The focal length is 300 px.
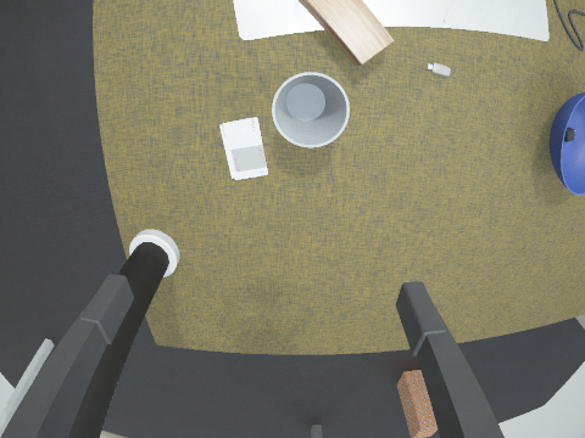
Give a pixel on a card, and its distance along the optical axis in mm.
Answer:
[244, 149], 417 mm

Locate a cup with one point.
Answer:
(310, 110)

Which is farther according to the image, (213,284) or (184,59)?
(213,284)

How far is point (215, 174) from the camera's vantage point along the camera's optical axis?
0.43 m

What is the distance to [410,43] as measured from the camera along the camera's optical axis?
348mm

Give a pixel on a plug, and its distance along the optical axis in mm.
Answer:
(439, 69), 358 mm

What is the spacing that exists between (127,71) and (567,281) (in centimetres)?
107.9

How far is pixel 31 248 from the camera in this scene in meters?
1.60

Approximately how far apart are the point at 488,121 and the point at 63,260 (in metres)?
2.27

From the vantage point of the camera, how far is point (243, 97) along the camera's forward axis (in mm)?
384

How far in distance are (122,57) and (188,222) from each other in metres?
0.28

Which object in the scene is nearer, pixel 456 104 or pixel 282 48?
pixel 282 48

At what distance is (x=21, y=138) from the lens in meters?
1.24

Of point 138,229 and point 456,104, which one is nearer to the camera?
point 456,104

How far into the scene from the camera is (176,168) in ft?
1.40

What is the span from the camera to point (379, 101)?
38.9 centimetres

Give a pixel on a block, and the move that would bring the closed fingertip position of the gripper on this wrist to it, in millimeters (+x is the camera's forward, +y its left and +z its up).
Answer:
[350,27], offset (197, -81, 254)

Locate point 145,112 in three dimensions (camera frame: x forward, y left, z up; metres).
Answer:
(0.385, 0.211, 0.154)

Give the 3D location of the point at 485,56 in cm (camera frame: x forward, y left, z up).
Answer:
(35.0, -29.2, 24.4)

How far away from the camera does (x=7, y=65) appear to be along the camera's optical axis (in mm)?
1024

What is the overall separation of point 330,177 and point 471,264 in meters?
0.34
